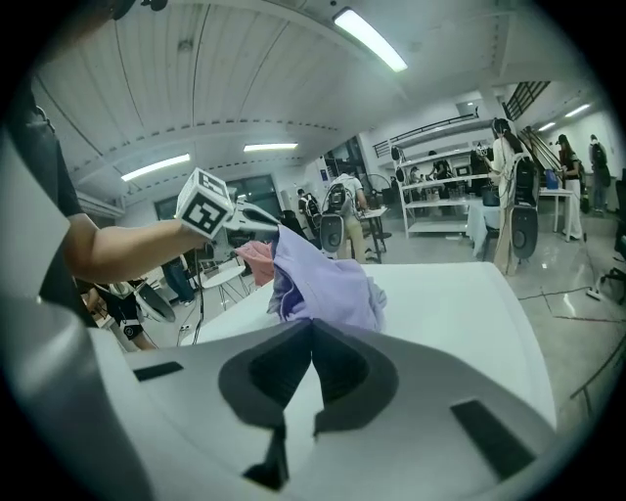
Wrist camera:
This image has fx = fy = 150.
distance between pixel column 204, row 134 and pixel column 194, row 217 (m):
2.69
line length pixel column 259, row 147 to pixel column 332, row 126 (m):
1.88
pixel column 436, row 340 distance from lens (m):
0.18
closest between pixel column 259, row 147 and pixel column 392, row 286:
pixel column 392, row 286
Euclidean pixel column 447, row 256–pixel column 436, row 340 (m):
2.21
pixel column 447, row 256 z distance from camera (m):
1.63
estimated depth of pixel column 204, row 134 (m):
1.63
